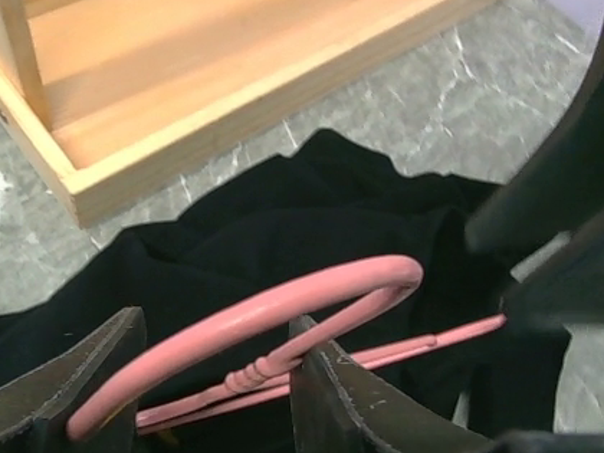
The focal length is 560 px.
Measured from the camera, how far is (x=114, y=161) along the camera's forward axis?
40.1cm

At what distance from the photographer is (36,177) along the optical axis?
43.8 centimetres

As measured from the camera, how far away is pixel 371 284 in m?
0.08

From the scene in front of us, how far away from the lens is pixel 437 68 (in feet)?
1.99

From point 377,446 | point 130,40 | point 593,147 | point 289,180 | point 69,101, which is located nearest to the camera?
point 377,446

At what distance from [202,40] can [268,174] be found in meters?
0.20

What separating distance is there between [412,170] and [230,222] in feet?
0.68

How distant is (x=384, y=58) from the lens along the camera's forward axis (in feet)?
1.91

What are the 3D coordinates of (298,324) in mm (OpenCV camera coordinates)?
(-1, 23, 133)

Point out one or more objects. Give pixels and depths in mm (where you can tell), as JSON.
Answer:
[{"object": "hook", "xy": [256, 327]}, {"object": "shirt", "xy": [213, 233], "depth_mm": 386}]

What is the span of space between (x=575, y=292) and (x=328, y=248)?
0.19 meters

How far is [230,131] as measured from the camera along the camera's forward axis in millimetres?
474

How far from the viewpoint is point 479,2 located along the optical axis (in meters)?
0.65

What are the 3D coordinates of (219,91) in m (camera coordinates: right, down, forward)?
(-0.077, -0.124, 0.520)

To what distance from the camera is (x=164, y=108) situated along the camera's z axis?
0.50 metres

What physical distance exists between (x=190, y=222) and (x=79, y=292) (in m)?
0.09

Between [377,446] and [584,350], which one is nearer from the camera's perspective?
[377,446]

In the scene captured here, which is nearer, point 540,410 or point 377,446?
point 377,446
